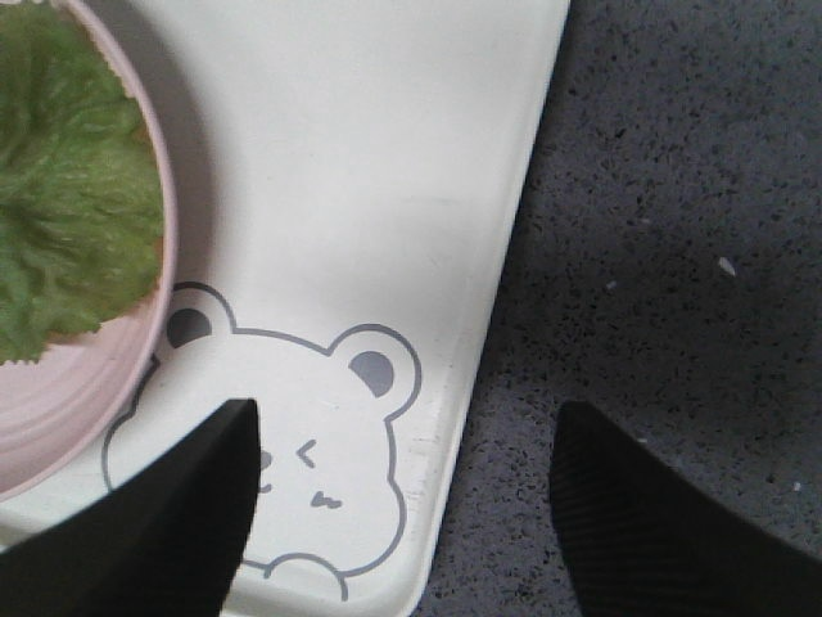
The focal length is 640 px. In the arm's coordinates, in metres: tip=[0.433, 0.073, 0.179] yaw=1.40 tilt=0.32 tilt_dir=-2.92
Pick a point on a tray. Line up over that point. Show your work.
Tray: at (349, 140)
Going straight down, the gripper lands at: (442, 355)
Error right in the image ≈ -0.035 m
Error up in the image ≈ 0.074 m
Image right, in the arm's axes = (cos(yaw), sin(yaw)) = (cos(1.40), sin(1.40)) = (0.170, 0.985)
Image up, in the arm's axes = (-sin(yaw), cos(yaw)) = (-0.985, 0.170)
Move = error right · image right + error up · image up = -0.035 · (0.170, 0.985) + 0.074 · (-0.985, 0.170) = (-0.079, -0.022) m
Goal = tip + move = (0.433, 0.073) + (-0.079, -0.022) = (0.354, 0.051) m
Distance to move = √((-0.079)² + (-0.022)²) = 0.082 m
Lined up before moving (within 0.02 m)? 0.082 ≥ 0.02, so no
